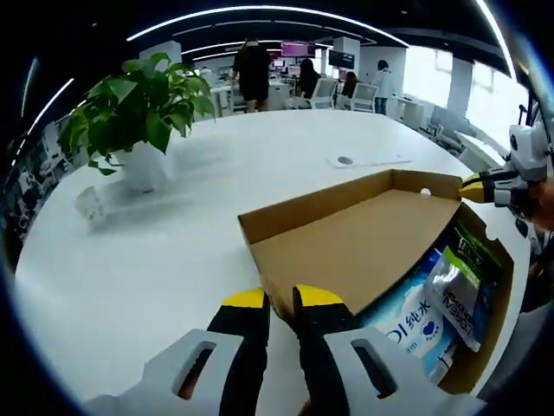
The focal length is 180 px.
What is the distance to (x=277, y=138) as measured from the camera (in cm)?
54.1

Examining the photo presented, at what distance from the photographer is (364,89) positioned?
2.42 m

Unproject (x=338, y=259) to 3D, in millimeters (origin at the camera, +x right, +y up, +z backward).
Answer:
(51, -50, -163)

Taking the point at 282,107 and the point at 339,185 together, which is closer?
the point at 339,185

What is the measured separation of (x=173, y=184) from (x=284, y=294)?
364mm

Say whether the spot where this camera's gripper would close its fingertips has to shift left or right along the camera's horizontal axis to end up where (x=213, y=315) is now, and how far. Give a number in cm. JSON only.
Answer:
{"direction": "left", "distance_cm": 7.8}

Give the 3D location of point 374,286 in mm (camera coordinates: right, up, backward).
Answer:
(71, -63, -120)

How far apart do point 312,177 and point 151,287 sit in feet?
1.16

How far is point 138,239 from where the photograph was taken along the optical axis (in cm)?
24.5

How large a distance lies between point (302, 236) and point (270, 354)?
0.14m

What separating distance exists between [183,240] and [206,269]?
0.230ft

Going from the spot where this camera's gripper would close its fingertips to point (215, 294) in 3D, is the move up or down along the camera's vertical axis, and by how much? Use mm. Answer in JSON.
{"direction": "down", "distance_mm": 56}

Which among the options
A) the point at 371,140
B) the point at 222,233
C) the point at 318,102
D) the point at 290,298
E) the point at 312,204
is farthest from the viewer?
the point at 318,102

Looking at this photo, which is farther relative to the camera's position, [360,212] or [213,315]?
[360,212]

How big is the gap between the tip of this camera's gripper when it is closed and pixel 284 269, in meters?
0.04

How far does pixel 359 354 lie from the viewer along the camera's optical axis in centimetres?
4.8

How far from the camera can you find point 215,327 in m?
0.06

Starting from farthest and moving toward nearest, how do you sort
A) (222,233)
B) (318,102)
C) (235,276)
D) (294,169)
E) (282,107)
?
1. (282,107)
2. (318,102)
3. (294,169)
4. (222,233)
5. (235,276)

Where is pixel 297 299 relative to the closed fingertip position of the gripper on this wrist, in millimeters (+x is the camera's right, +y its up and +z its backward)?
(11, -4, 27)

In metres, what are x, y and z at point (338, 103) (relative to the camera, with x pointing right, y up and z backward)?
(1.057, 1.962, -3.006)

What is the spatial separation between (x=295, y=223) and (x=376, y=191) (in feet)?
0.54

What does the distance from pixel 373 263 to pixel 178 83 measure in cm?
45.6

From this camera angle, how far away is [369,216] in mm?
227

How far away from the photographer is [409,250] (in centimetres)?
14.4

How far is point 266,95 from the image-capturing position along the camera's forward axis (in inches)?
91.89

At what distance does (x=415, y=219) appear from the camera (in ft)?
0.62
